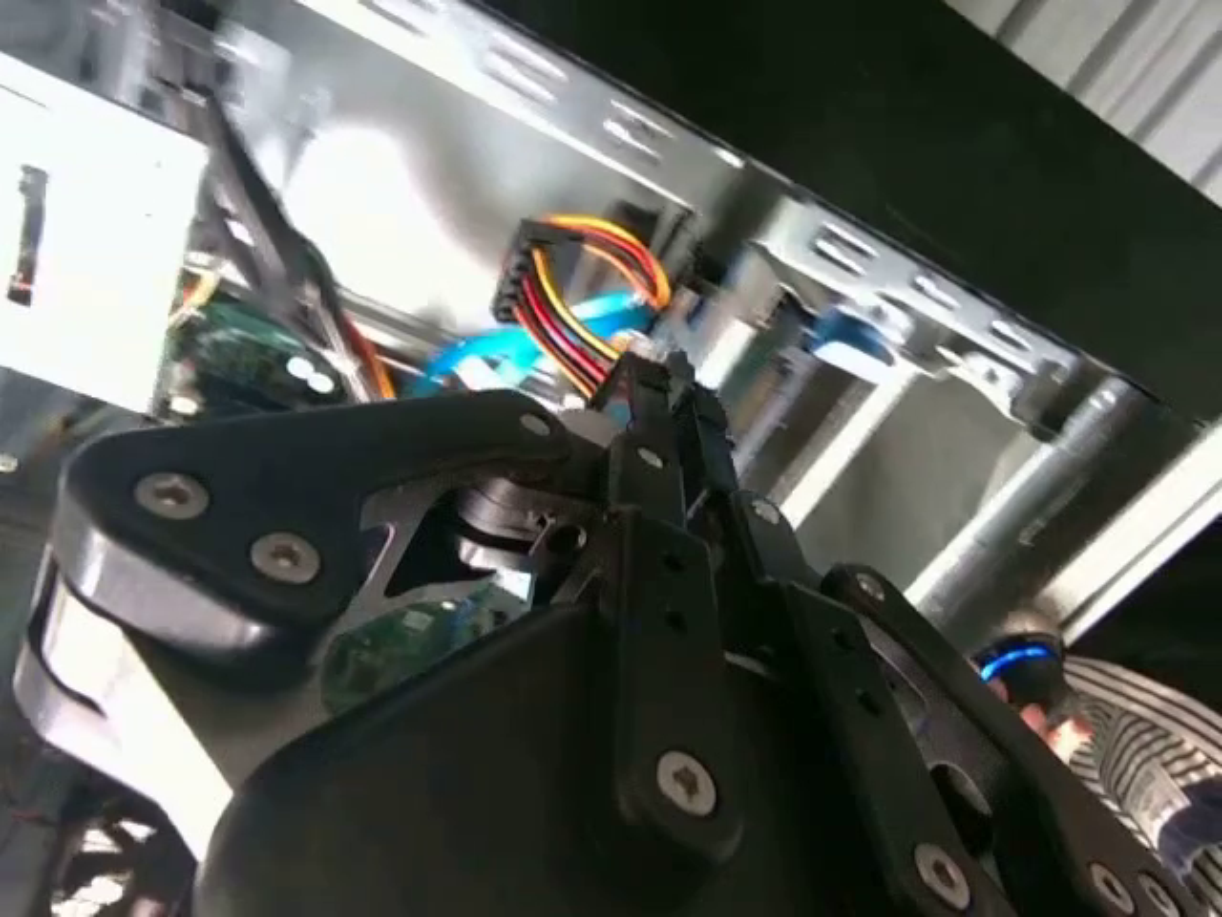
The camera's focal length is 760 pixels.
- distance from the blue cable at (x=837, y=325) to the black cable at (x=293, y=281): 5 in
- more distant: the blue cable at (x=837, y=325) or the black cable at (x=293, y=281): the black cable
